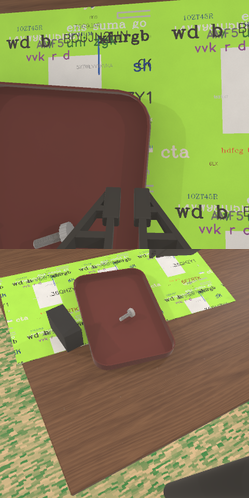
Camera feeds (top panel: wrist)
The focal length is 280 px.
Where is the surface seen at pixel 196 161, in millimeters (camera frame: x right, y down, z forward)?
(63, 33, 243)

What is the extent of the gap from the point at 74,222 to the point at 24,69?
0.152 m

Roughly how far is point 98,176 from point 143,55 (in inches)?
4.63

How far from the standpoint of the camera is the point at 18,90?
26.7cm

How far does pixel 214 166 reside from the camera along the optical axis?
24.1 centimetres

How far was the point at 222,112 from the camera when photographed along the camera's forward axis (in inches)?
9.49

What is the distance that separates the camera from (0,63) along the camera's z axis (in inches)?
10.80

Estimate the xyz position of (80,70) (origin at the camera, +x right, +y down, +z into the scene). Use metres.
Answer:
(-0.041, -0.050, 0.262)

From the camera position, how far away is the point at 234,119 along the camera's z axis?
239 mm

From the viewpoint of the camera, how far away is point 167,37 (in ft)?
0.821

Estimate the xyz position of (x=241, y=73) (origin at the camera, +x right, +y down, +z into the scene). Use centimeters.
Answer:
(10.2, -4.5, 24.0)

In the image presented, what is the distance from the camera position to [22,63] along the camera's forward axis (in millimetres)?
271

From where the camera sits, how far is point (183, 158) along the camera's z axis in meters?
0.245

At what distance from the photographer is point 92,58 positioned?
0.260m
